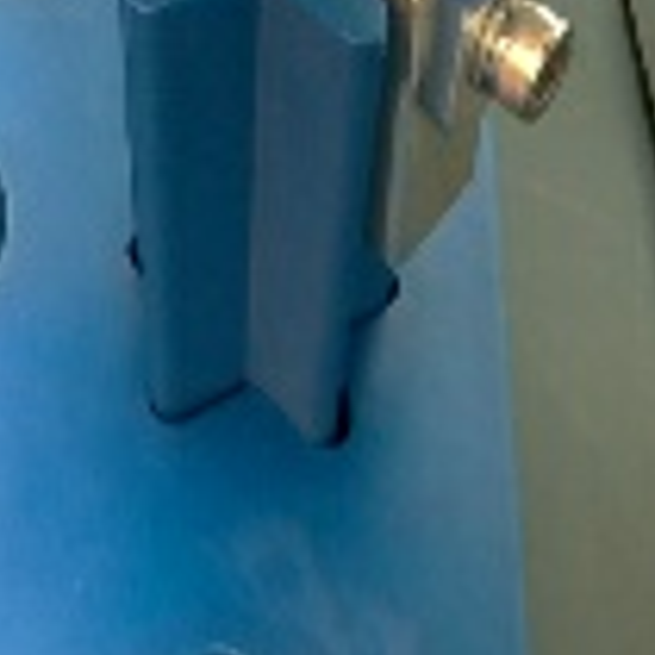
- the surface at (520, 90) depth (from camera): 11.3 centimeters
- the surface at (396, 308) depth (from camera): 17.2 centimeters
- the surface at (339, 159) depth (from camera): 11.7 centimeters
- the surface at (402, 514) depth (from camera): 14.8 centimeters
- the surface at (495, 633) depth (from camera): 14.1 centimeters
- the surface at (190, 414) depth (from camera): 15.0 centimeters
